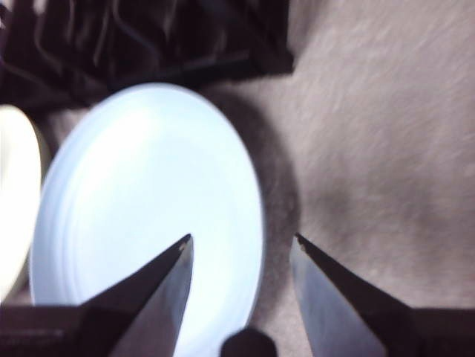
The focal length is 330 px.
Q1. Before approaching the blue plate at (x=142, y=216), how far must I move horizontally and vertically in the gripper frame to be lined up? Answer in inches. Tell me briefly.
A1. Move 2.9 in to the left and 1.7 in down.

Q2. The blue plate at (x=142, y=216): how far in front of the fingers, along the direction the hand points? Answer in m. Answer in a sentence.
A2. The blue plate at (x=142, y=216) lies ahead of the gripper tips, along the gripper axis, by 0.103 m.

